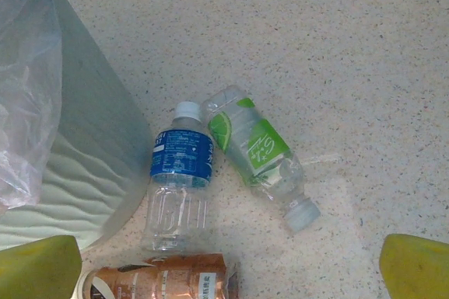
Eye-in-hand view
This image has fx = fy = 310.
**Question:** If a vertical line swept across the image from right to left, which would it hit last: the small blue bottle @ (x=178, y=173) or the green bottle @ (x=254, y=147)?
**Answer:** The small blue bottle.

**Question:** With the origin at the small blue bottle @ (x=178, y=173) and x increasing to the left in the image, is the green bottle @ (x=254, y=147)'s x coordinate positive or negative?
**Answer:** Negative.

